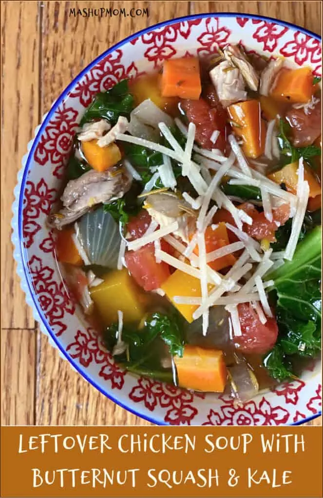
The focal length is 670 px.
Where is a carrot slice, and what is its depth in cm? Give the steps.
Location: (248, 126)
Endpoints: (242, 102), (257, 157)
Span in the image = sqrt((257 - 242)^2 + (157 - 102)^2) = 57 px
Actual span ≈ 2.1 cm
Depth = focal length * actual span / span in the image = 670 * 2.1 / 57 = 24.7 cm
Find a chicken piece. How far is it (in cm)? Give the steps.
Location: (90, 193)
Endpoints: (49, 219), (126, 171)
Span in the image = sqrt((126 - 49)^2 + (219 - 171)^2) = 91 px
Actual span ≈ 3.2 cm
Depth = focal length * actual span / span in the image = 670 * 3.2 / 91 = 23.6 cm
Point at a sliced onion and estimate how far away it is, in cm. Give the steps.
Location: (151, 115)
Endpoints: (135, 108), (173, 123)
Span in the image = sqrt((173 - 135)^2 + (123 - 108)^2) = 41 px
Actual span ≈ 1.5 cm
Depth = focal length * actual span / span in the image = 670 * 1.5 / 41 = 24.5 cm
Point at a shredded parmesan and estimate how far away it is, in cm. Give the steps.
Location: (299, 212)
Endpoints: (290, 260), (302, 157)
Span in the image = sqrt((302 - 290)^2 + (260 - 157)^2) = 104 px
Actual span ≈ 3.7 cm
Depth = focal length * actual span / span in the image = 670 * 3.7 / 104 = 23.8 cm
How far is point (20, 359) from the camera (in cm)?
26.3
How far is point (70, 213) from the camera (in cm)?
24.2
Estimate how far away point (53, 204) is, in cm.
24.2
